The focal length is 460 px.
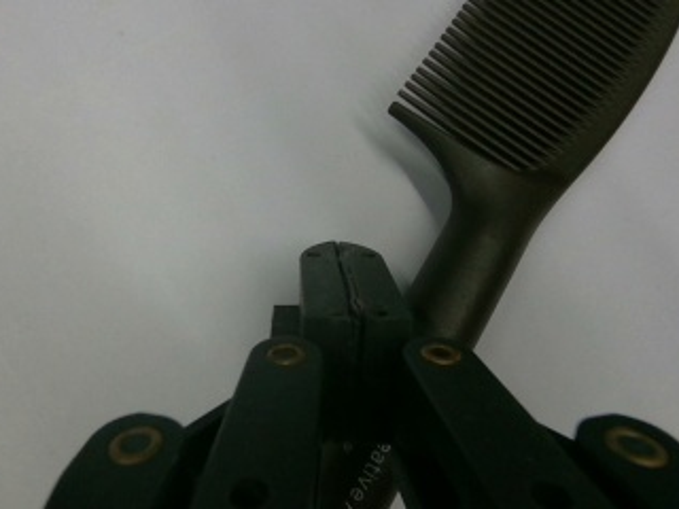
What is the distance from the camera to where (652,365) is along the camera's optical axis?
0.124m

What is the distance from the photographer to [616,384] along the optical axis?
0.123 m

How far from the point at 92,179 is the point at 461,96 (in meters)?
0.091

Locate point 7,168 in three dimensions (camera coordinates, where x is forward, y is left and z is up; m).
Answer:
(0.106, 0.082, 0.021)

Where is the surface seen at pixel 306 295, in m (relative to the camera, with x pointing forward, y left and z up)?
(0.079, 0.006, -0.007)

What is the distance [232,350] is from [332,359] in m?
0.043

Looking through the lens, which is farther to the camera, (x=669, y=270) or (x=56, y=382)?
(x=669, y=270)

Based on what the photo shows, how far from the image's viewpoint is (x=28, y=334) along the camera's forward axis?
0.340ft

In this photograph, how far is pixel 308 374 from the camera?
0.212 feet

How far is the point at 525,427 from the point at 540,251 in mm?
76

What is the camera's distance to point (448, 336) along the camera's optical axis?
10.4 centimetres

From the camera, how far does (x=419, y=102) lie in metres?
0.110

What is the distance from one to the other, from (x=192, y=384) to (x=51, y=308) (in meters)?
0.038

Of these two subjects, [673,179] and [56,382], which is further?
[673,179]

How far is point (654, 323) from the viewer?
12.5 centimetres

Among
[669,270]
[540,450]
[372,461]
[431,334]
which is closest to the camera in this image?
[540,450]

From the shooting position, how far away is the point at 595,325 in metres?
0.123

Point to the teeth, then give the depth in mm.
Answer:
(540, 96), 114 mm
